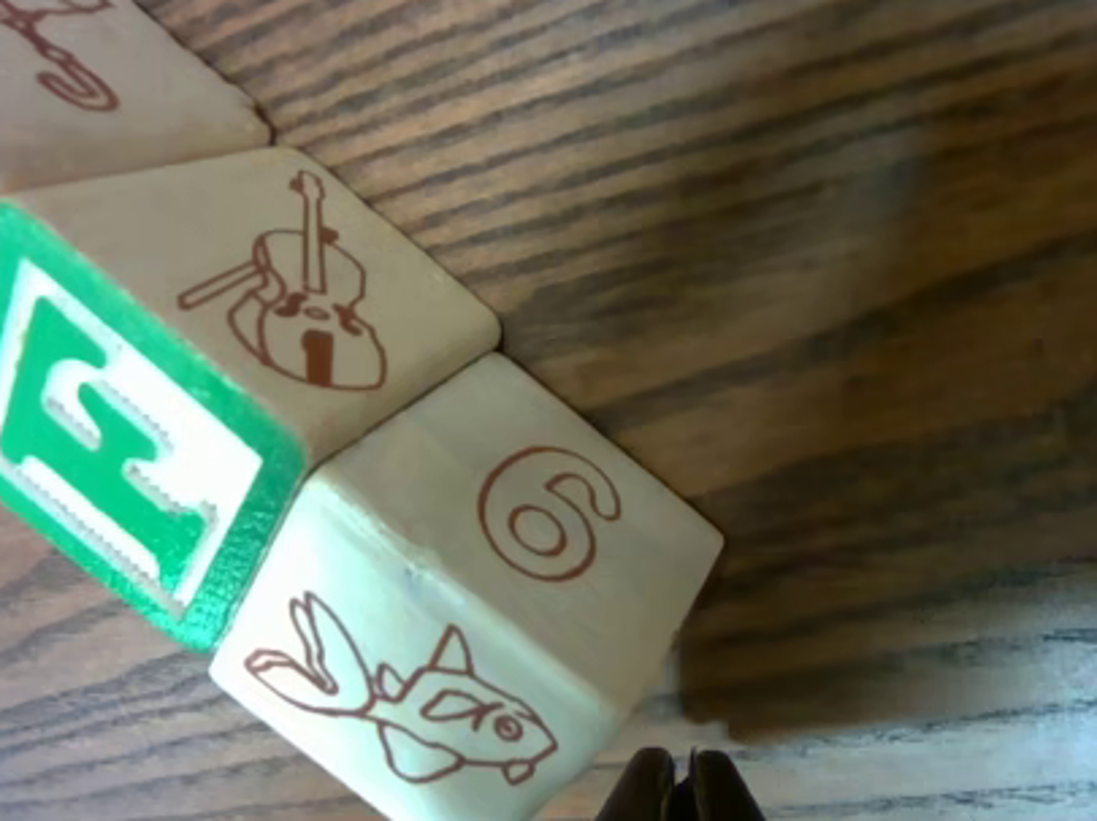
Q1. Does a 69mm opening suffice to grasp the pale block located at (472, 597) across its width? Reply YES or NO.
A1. YES.

